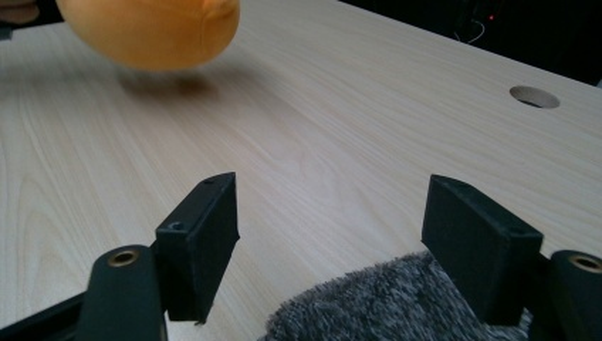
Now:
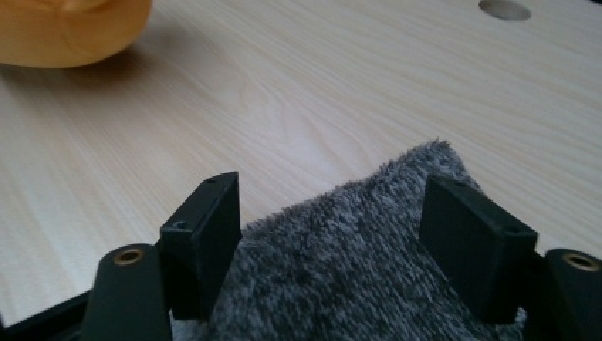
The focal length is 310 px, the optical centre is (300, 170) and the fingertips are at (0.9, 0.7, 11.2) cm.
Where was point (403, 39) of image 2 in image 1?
[443, 120]
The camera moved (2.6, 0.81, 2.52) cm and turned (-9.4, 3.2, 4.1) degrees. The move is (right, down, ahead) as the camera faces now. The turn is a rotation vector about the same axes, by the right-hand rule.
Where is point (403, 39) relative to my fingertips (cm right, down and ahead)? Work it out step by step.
Match in image 1: (443, 120)
Lens distortion: small
Corrected for the turn = (443, 120) rotated by (9.4, -3.2, -4.1) degrees = (422, 58)
Shift in x = 422 − 403 = 19 px
Pixels from centre = 422 − 300 = 122 px
Depth = (focal length × move right − pixels from centre × move ahead) / shift = (310 × 2.6 − 122 × 2.52) / 19 = (806 − 307.44) / 19 = 498.56 / 19 = 26.2 cm
Right of the camera = (x − centre x) × depth / focal length = (403 − 300) × 26.2 / 310 = 8.7 cm
Down from the camera = (y − centre y) × depth / focal length = (39 − 170) × 26.2 / 310 = -11.1 cm
Offset = (right, down, depth) − fingertips = (8.7, -11.1, 26.2) − (0.9, 0.7, 11.2) = (7.8, -11.8, 15.0) cm
Between the fingers? no
